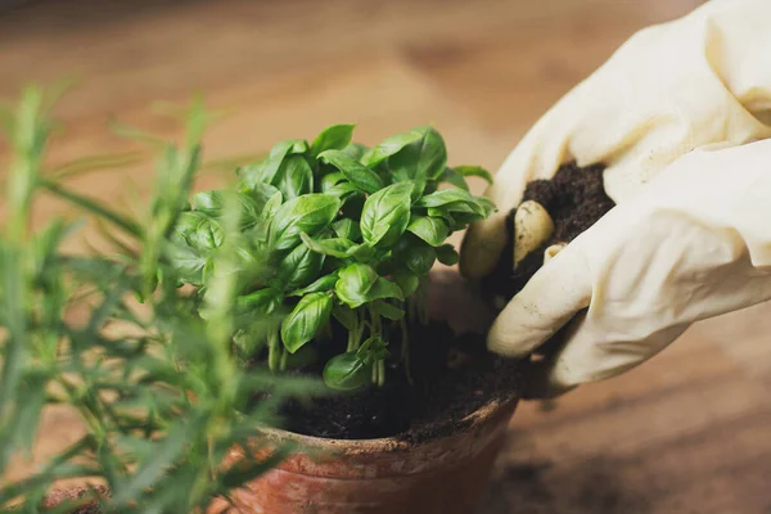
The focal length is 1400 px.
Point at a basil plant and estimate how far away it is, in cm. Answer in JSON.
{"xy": [332, 246], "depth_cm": 58.9}
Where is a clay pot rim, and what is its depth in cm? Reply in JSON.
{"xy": [393, 441], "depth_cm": 61.4}
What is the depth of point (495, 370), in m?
0.66
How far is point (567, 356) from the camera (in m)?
0.66
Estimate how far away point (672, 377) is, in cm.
82.7
